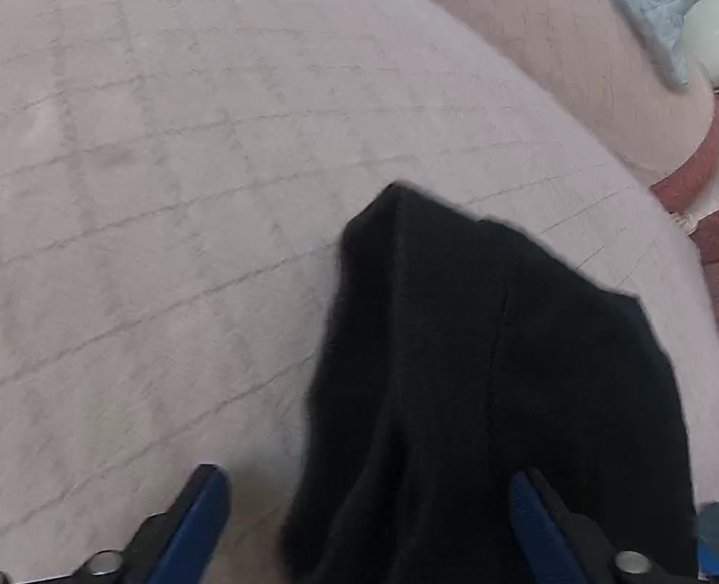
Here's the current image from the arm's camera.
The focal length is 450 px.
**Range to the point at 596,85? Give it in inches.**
19.5

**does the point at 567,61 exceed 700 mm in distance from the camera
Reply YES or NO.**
NO

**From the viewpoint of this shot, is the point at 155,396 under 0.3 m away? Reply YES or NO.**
YES

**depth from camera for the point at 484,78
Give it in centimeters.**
36.1

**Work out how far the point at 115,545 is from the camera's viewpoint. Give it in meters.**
0.092

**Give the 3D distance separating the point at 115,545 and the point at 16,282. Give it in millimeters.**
83

